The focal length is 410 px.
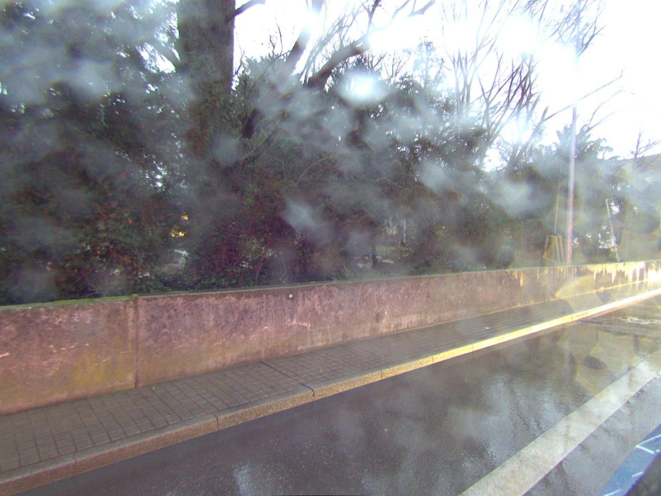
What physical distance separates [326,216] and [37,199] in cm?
400

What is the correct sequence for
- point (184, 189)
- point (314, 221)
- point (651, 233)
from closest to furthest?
point (184, 189), point (314, 221), point (651, 233)

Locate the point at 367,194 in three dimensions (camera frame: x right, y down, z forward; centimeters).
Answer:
(68, -96, 760)

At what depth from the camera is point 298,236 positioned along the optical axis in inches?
274

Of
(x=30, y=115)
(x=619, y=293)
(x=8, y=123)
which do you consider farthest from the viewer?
(x=619, y=293)

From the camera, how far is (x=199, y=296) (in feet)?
21.8

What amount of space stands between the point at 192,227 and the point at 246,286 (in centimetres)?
173

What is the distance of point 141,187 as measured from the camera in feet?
19.3

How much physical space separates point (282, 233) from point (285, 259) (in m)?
0.75

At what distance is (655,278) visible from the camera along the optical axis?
17.5 meters

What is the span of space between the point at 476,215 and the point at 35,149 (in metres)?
9.22

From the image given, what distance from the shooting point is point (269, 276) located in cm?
716

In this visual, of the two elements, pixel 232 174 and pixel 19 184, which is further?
pixel 232 174

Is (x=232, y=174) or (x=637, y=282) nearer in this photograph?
(x=232, y=174)

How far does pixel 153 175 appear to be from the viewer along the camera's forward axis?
566cm

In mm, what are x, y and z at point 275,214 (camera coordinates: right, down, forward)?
(-941, -554, 7046)

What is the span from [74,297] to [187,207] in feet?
6.29

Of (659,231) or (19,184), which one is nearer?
(19,184)

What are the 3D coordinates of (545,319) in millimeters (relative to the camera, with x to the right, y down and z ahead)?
(4027, 1291, 7824)

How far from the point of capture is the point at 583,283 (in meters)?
11.8

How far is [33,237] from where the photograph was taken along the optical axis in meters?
4.92

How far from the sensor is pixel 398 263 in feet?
32.5

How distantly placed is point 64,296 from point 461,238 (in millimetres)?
8134
